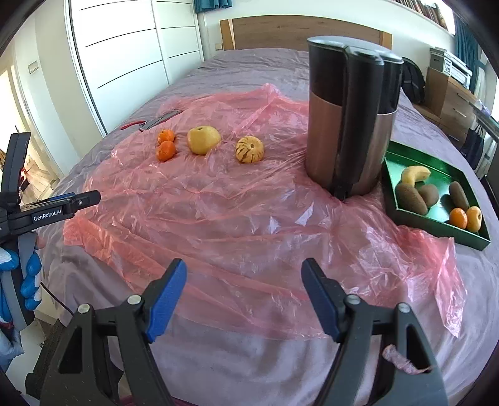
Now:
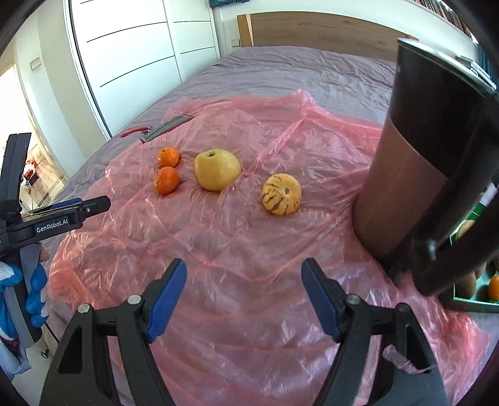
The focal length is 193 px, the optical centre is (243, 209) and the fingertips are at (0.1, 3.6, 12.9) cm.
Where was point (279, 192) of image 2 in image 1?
[246, 146]
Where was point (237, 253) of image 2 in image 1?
[218, 184]
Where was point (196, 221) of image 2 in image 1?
[189, 171]
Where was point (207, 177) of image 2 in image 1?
[197, 144]
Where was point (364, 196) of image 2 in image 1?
[308, 147]
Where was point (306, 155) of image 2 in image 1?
[269, 127]
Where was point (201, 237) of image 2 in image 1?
[193, 179]
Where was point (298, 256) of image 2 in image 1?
[260, 181]
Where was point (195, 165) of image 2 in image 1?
[188, 137]
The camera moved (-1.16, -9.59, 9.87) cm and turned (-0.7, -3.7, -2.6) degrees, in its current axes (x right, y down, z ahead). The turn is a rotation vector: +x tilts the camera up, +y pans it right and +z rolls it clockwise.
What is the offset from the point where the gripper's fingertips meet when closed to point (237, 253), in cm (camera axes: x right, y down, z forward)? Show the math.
In image 1: (218, 184)
Lens distortion: small
Without the rotation = (218, 184) rotated by (0.7, 3.7, 2.6) degrees = (232, 181)
Disparity in y = 181 - 253 = -72 px
Pixels from centre = 181 - 209 = -28 px
Depth = (focal length * move down - pixels from centre * move ahead) / disparity = (193 * (-9.59) - (-28) * 9.87) / (-72) = (-1850.87 - (-276.36)) / (-72) = -1574.51 / (-72) = 21.9 cm
Right of the camera = (x - centre x) * depth / focal length = (237 - 243) * 21.9 / 193 = -0.7 cm
Down from the camera = (y - centre y) * depth / focal length = (253 - 209) * 21.9 / 193 = 5.0 cm
Offset = (right, down, depth) - fingertips = (-0.7, 5.0, 21.9) - (0.1, 3.6, 12.9) = (-0.8, 1.4, 9.0) cm
Is that point where the fingertips would close? no
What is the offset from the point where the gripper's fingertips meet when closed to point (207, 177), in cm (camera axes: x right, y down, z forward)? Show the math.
In image 1: (197, 144)
Lens distortion: too large to triangulate
Estimated depth ≈ 27.7 cm
Right of the camera ≈ -5.3 cm
Down from the camera ≈ -4.7 cm
Offset = (right, down, depth) - fingertips = (-5.3, -4.7, 27.7) - (0.1, 3.6, 12.9) = (-5.4, -8.3, 14.8) cm
Is that point where the fingertips would close? no
